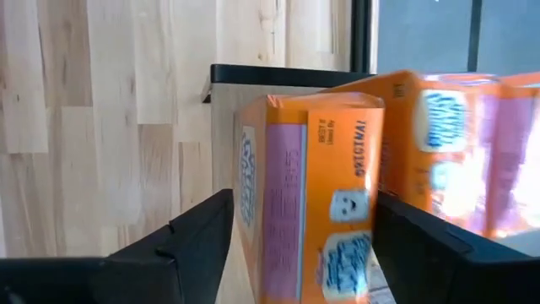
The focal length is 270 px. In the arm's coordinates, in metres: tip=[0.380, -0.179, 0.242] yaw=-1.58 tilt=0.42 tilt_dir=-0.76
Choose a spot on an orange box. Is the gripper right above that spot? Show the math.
Orange box: pixel (308, 136)
Going straight down, the gripper lands at: (301, 198)
Offset right in the image: about -0.009 m, after correcting for the viewing angle (in raw pixels, the point is right of the landing spot)
Offset up in the image: about 0.025 m
Image right, in the arm's axes = (cos(yaw), sin(yaw)) = (cos(-1.58), sin(-1.58)) = (-0.009, -1.000)
Image up, in the arm's axes = (-sin(yaw), cos(yaw)) = (1.000, -0.009)
Move = offset right * image right + offset up * image up = -0.009 * (-0.009, -1.000) + 0.025 * (1.000, -0.009) = (0.025, 0.009) m
New position = tip + move = (0.380, -0.179) + (0.025, 0.009) = (0.405, -0.170) m
Length of the move = sqrt(0.025^2 + 0.009^2) = 0.027 m
Lined up (within 0.02 m)? 0.027 >= 0.02, so no
